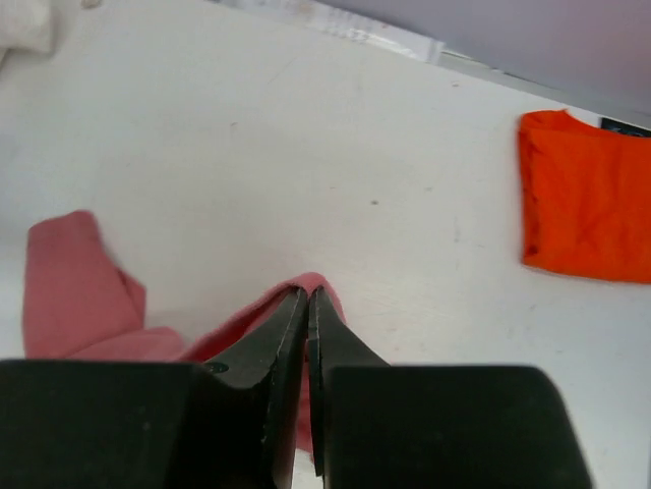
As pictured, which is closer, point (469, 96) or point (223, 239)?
point (223, 239)

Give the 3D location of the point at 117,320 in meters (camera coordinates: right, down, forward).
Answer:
(-0.228, 0.076, 0.434)

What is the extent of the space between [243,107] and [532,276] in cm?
42.9

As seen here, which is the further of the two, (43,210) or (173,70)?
(173,70)

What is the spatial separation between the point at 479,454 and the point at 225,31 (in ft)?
2.029

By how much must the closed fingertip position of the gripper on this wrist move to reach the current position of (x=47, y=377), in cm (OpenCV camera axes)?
(-1.8, -0.6, -11.6)

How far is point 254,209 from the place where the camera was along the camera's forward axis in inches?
19.46

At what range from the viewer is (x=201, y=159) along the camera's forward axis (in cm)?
50.3

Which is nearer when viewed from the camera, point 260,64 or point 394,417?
point 394,417

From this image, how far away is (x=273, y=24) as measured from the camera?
548mm

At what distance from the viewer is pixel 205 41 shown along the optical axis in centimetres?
53.6

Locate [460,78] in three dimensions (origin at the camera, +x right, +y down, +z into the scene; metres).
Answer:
(0.186, -0.237, 0.548)

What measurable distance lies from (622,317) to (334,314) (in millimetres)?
533

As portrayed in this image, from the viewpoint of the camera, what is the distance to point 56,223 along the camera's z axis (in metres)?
0.457

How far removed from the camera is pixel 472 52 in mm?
568

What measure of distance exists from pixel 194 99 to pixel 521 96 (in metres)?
0.444

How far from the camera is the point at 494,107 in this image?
0.542 meters

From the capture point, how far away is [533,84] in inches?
22.53

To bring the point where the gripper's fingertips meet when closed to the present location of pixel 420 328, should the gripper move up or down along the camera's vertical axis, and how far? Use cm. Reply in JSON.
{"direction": "down", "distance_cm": 7.7}

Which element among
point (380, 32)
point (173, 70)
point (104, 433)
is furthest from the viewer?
point (380, 32)

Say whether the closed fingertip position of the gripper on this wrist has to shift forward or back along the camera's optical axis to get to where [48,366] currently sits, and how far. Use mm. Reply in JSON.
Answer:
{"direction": "back", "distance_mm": 115}

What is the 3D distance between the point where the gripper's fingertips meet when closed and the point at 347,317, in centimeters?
33.4

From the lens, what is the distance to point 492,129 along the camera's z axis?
1.755ft

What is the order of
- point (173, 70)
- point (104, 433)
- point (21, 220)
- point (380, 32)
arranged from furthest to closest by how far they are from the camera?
1. point (380, 32)
2. point (173, 70)
3. point (21, 220)
4. point (104, 433)

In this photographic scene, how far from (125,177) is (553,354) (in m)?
0.570

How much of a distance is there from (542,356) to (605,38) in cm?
39.8

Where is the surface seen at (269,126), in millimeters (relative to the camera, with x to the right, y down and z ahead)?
(-74, -160, 517)
